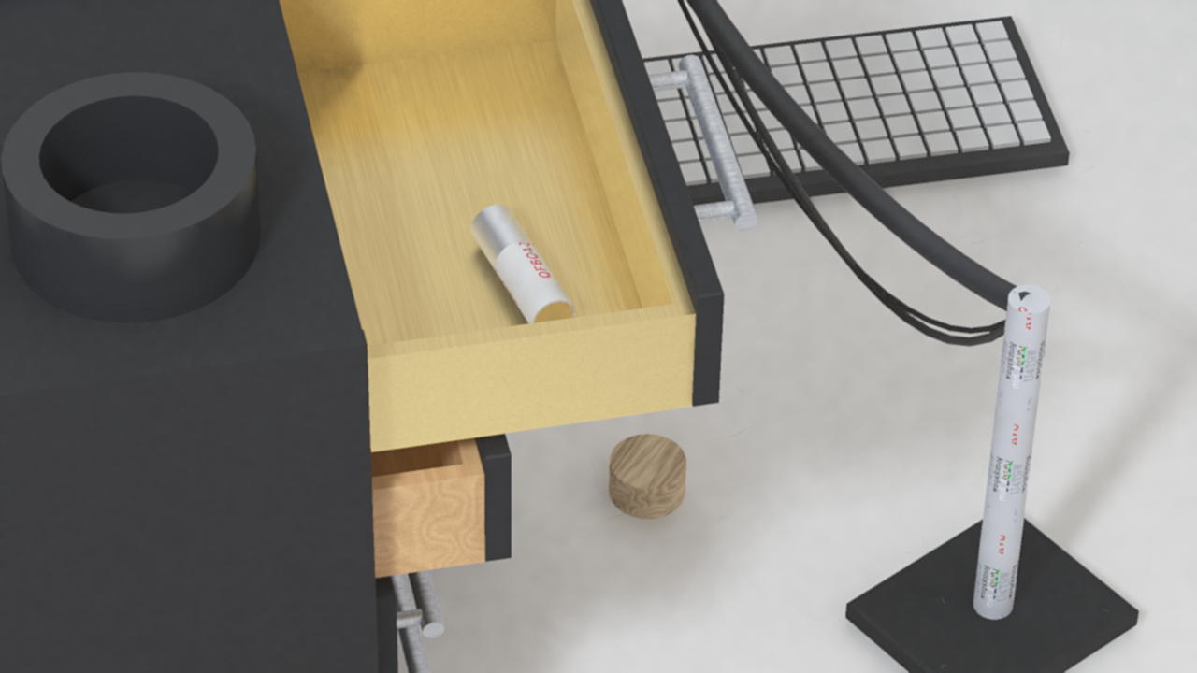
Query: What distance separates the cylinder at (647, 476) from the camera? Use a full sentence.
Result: In camera coordinates, the cylinder at (647, 476) has a depth of 2.22 meters.
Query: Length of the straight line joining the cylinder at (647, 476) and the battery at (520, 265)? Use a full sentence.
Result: The Euclidean distance from the cylinder at (647, 476) to the battery at (520, 265) measures 0.39 meters.
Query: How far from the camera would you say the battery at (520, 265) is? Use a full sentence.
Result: Looking through the camera, the battery at (520, 265) is about 1.85 meters away.
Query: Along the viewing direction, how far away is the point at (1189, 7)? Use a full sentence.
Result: The distance from the camera to the point at (1189, 7) is 2.55 meters.
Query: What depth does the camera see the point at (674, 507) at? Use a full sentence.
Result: The point at (674, 507) has a depth from the camera of 2.23 meters.
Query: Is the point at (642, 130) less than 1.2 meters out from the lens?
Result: no
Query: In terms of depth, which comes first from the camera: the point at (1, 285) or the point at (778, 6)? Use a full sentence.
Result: Looking at the point at (1, 285) and the point at (778, 6), what sits nearer the lens is the point at (1, 285).
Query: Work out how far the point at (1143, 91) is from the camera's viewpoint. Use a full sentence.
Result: In camera coordinates, the point at (1143, 91) has a depth of 2.49 meters.
